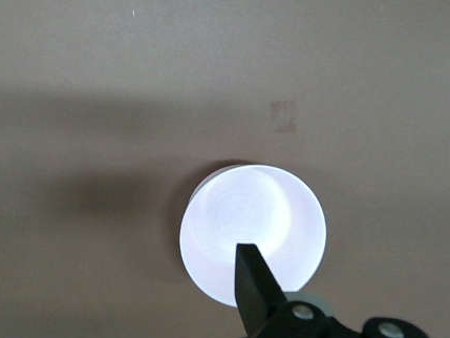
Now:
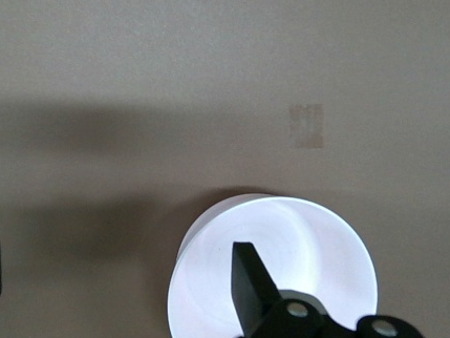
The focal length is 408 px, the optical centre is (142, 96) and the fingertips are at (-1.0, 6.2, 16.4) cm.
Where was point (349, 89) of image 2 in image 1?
[317, 90]
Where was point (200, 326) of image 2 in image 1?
[203, 260]
